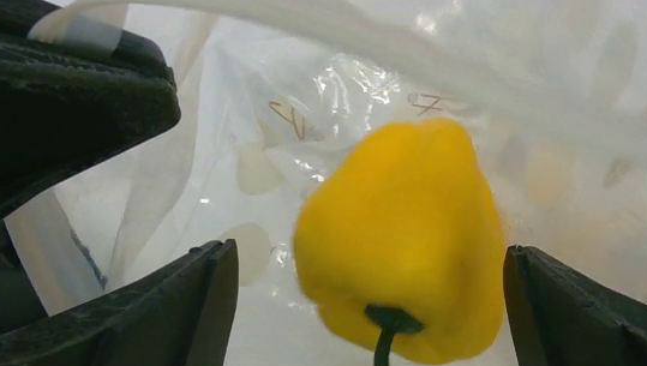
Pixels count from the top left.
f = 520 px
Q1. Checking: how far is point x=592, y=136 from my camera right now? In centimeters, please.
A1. approx. 26.7 cm

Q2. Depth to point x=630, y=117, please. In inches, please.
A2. approx. 10.2 in

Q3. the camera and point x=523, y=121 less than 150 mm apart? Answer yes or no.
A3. no

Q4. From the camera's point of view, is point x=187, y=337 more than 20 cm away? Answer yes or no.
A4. no

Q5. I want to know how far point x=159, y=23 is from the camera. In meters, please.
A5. approx. 0.401 m

